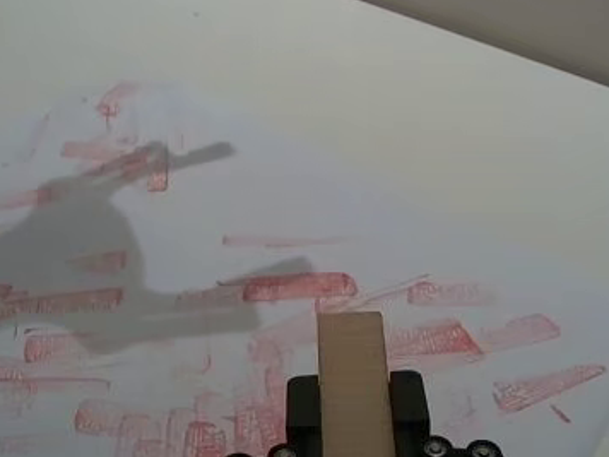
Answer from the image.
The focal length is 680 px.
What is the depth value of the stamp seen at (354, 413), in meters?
0.158 meters.
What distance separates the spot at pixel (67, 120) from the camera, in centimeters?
33.5 centimeters.
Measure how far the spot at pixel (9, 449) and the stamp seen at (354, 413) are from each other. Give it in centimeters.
11.2 centimeters.
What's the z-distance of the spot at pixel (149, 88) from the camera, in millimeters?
362 millimeters.
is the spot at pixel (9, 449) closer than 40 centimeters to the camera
Yep.
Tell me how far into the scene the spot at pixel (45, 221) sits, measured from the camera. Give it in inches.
11.0 inches.
